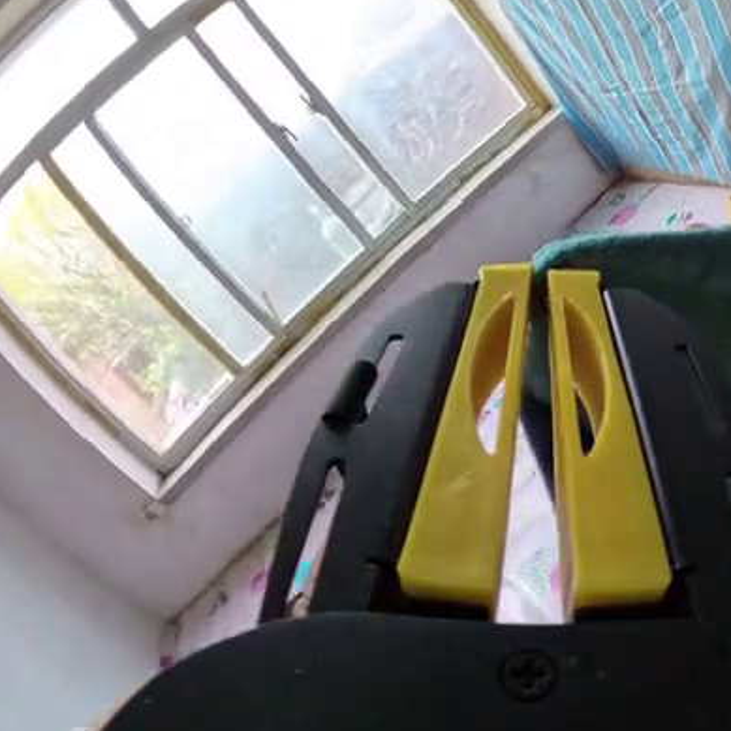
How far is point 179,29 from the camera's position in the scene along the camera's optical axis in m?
1.967

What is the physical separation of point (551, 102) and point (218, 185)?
156.4 cm

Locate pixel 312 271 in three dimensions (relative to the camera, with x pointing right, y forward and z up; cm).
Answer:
(-24.3, 236.8, 41.2)

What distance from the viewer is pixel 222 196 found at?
220.9 cm

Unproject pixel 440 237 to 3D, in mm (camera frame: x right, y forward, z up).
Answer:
(308, 2171, 537)

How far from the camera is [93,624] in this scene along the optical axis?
219.3 cm

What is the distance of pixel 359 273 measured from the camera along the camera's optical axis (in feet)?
7.695

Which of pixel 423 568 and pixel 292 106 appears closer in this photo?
pixel 423 568

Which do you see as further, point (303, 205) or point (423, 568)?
point (303, 205)

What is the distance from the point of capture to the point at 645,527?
66 mm

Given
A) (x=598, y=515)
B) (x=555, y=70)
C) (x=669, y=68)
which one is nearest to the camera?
(x=598, y=515)

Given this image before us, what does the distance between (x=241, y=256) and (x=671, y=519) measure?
236.2cm

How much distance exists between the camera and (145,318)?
7.593 feet

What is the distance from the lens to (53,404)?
7.129ft

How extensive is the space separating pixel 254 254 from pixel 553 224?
134.6 cm

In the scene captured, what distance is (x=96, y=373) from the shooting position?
234.5 cm

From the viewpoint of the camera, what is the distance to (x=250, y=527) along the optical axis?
2430 mm

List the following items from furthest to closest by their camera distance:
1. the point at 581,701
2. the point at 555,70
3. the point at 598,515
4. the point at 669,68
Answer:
1. the point at 555,70
2. the point at 669,68
3. the point at 598,515
4. the point at 581,701

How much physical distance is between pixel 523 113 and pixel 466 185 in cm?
48.5

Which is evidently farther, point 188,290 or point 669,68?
point 188,290

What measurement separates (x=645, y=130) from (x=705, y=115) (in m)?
0.363

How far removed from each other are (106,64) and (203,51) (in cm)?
44.5

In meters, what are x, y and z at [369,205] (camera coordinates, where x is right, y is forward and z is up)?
(0.001, 2.312, 0.708)
